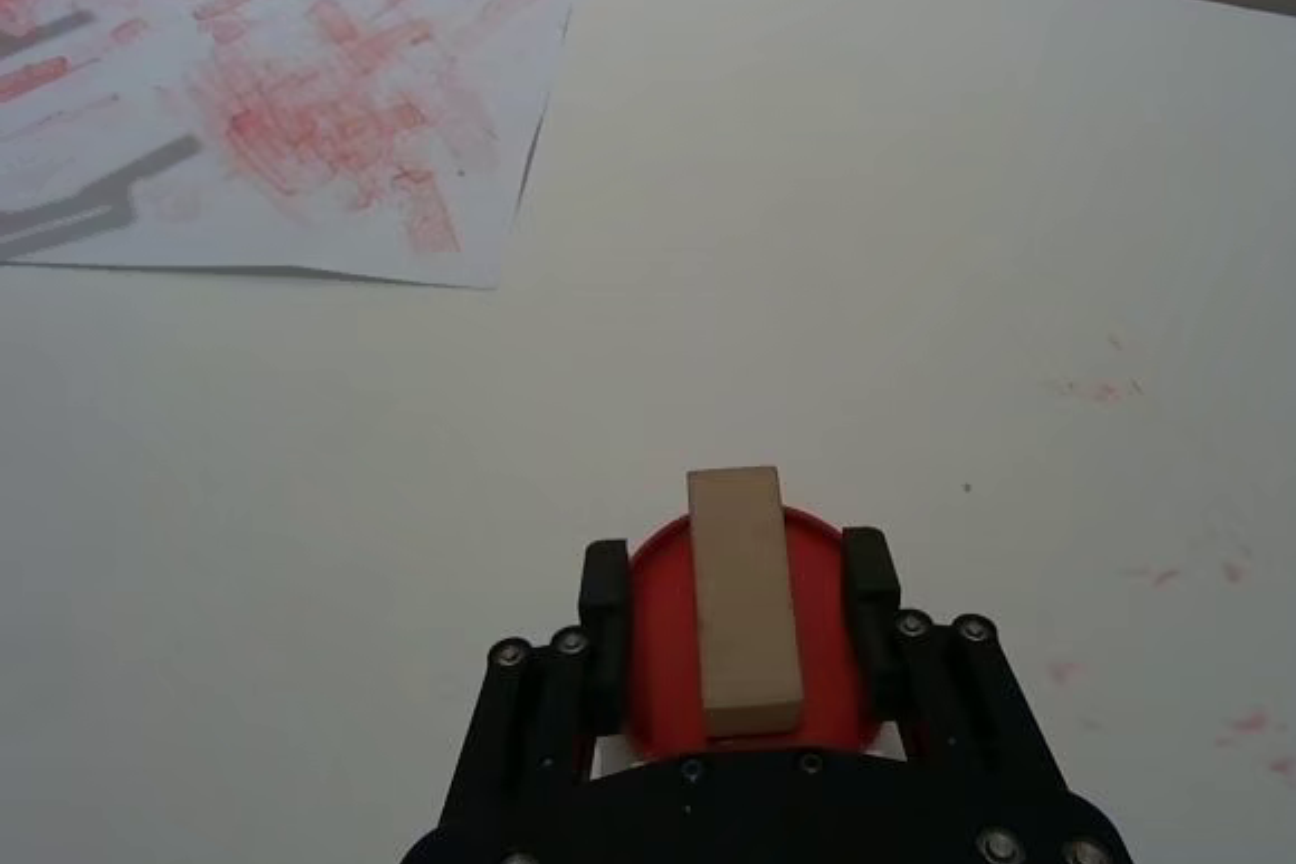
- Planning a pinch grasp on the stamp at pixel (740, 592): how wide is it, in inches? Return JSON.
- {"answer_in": 0.6}
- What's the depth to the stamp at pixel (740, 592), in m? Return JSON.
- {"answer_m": 0.155}
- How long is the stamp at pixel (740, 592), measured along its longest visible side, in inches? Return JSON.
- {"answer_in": 1.8}
